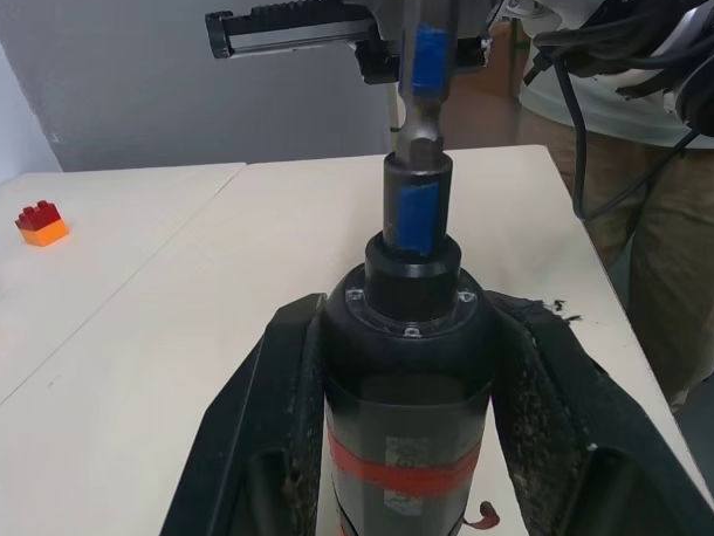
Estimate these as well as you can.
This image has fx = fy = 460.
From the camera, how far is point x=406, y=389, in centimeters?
Roughly 7.5 cm
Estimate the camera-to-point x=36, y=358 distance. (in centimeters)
Roughly 33.1 cm
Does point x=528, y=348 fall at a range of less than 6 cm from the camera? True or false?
False
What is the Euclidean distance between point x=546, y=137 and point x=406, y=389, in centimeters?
Roughly 76.3 cm
